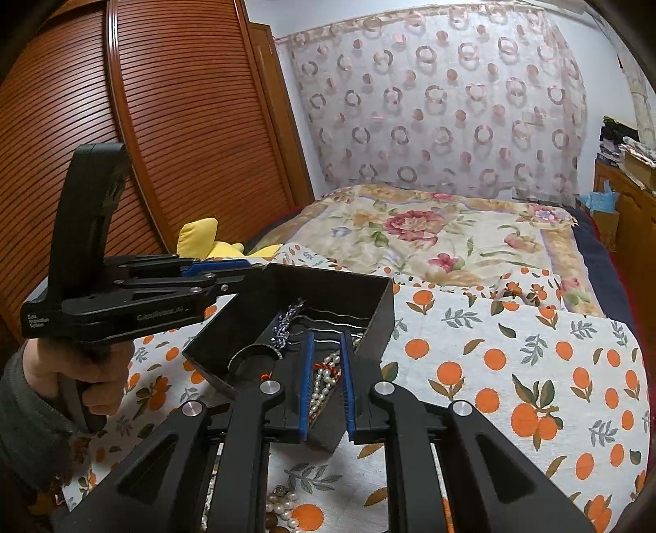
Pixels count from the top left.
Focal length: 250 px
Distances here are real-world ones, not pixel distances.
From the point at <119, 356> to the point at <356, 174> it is 7.1 ft.
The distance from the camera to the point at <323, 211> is 3.8 ft.
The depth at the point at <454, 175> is 5.4 ft.
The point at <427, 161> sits 5.5 ft from the camera.
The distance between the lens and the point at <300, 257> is 2.4 ft.
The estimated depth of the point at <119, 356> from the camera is 0.4 ft.
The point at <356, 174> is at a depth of 6.7 ft.
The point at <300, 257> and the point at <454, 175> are 5.1 ft apart.
